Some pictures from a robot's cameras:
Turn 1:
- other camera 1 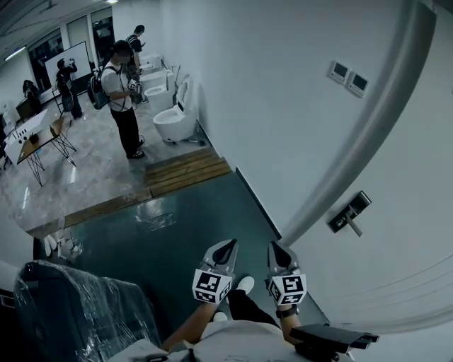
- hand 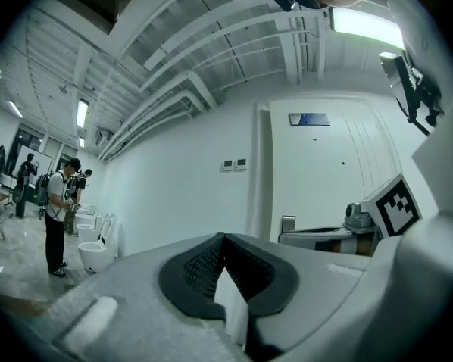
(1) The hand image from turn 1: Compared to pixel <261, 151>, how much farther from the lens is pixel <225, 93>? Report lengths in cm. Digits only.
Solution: 37.3
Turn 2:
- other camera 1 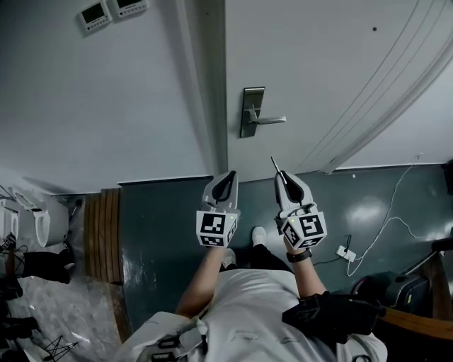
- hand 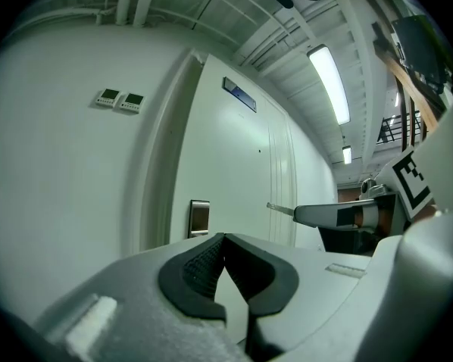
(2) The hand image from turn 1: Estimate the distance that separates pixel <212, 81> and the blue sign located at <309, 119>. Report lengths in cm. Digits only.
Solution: 112.4
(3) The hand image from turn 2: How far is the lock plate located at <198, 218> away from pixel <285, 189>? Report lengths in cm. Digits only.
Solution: 69.7
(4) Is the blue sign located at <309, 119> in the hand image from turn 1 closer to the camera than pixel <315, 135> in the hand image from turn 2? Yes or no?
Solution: Yes
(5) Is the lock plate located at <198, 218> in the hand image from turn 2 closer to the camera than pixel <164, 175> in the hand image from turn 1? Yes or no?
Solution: Yes
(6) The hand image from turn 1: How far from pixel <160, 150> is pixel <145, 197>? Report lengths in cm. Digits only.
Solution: 65.8
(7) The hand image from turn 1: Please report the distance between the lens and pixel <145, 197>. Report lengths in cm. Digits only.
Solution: 126.7
